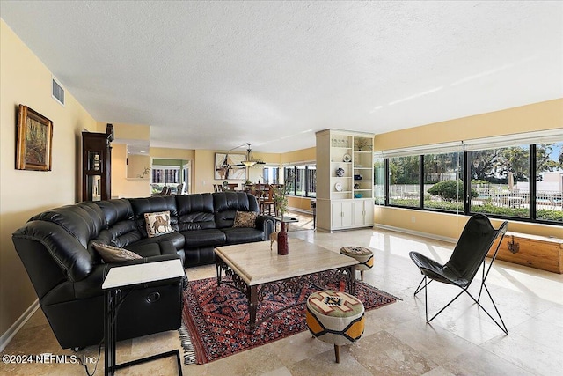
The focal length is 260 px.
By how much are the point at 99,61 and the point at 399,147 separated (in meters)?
6.01

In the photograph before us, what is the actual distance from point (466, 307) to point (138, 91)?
4.82 meters

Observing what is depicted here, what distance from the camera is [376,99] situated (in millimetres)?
4043

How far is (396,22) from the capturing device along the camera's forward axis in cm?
208

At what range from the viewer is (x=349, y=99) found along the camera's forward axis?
13.1 ft

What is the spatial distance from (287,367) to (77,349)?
161 centimetres

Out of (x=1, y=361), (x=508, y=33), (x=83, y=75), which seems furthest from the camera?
(x=83, y=75)

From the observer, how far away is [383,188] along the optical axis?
22.9 feet

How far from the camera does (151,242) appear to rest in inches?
135

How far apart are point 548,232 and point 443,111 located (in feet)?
8.26

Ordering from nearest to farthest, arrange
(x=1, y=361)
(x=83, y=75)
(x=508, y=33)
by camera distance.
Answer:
(x=1, y=361) < (x=508, y=33) < (x=83, y=75)

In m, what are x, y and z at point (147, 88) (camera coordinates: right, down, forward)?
(-1.86, -1.38, 3.61)

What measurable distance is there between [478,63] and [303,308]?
10.5 ft

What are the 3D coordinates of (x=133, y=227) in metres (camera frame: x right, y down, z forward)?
(-2.14, 0.57, 3.75)

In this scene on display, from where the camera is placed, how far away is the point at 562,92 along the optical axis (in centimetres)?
371

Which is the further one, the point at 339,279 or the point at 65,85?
the point at 65,85

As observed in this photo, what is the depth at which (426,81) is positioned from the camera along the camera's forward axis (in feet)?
10.8

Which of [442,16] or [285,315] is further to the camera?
[285,315]

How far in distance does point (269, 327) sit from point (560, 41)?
370 centimetres

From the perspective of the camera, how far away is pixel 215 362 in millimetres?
1865

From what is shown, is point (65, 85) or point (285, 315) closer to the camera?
point (285, 315)

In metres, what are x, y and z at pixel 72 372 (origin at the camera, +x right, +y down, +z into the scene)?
(-1.44, 1.27, 1.79)

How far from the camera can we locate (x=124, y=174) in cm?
711
